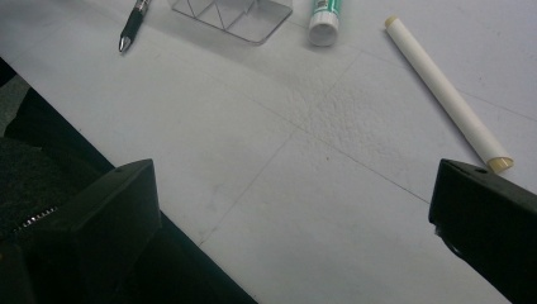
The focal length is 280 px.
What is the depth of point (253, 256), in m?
0.17
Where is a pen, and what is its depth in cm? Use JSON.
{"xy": [129, 31], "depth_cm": 27.8}
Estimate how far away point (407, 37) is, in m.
0.22
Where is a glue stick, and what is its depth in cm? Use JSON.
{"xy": [323, 22], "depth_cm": 22.1}
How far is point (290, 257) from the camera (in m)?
0.17
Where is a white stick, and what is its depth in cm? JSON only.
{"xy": [489, 148], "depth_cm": 17.0}
